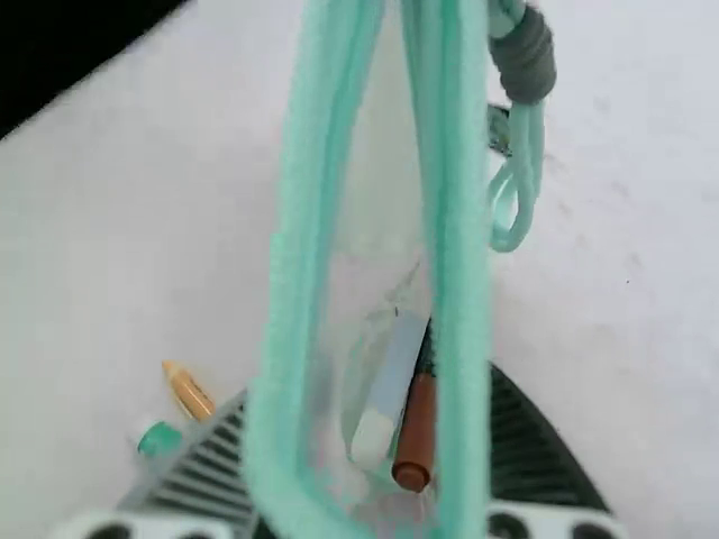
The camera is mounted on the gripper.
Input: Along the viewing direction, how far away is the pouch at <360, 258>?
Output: 29.8 cm
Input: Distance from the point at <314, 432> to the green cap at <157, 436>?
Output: 9.0 cm
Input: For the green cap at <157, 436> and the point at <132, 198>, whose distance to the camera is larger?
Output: the point at <132, 198>
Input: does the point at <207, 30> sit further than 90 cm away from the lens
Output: no
